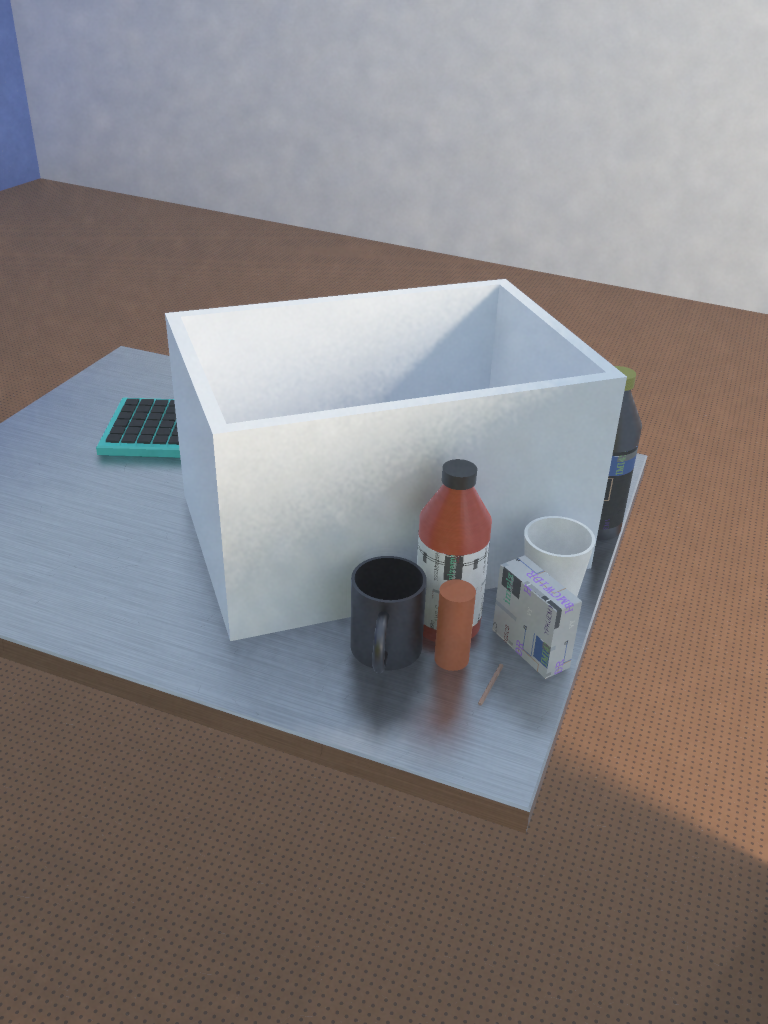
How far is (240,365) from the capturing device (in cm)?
100.5

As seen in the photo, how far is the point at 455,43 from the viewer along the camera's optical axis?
3443 millimetres

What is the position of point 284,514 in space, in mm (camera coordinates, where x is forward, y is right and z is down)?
(824, -86, 2)

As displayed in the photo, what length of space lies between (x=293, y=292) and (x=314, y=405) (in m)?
2.520

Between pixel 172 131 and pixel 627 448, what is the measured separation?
376.5 centimetres

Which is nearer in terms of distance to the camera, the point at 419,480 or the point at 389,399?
the point at 419,480

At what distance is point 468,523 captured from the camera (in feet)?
2.689

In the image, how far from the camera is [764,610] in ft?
6.642

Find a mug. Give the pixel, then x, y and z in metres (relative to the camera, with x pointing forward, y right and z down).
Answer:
(387, 615), at (0.813, 0.003, 0.089)

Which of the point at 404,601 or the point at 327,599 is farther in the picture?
the point at 327,599

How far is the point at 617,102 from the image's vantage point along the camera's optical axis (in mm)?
3298

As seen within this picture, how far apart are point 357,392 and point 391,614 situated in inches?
13.32

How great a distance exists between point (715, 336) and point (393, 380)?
8.135ft

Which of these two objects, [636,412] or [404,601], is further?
[636,412]

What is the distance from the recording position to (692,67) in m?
3.142

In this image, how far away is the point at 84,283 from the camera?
11.450 ft

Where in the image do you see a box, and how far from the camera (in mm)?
(536, 616), 834 mm

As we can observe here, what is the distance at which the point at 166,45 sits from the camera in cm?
397.0

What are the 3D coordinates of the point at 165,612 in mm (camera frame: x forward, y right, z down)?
(913, -210, 97)
